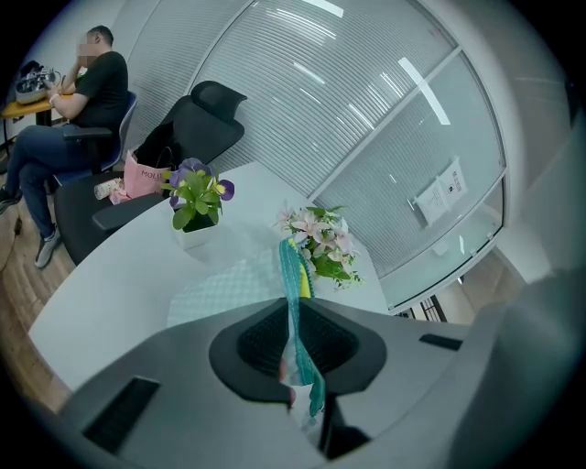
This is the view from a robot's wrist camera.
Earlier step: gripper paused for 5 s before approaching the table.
Which one's further back, the spot at pixel x=394, y=211 or the spot at pixel x=376, y=291?
the spot at pixel x=394, y=211
Can you tell me which is farther away, the spot at pixel x=204, y=122 or the spot at x=293, y=276?
the spot at pixel x=204, y=122
How much is the distance from the pink flower bouquet at x=321, y=241 to the spot at x=293, y=276?
15.1 centimeters
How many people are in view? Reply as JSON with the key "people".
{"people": 1}
Which has the lower depth value, the pink flower bouquet at x=321, y=241 or the spot at pixel x=188, y=167?
the spot at pixel x=188, y=167
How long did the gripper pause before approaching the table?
The gripper paused for 5 s.
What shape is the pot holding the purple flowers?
The pot is a squarish block shape.
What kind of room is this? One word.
Office
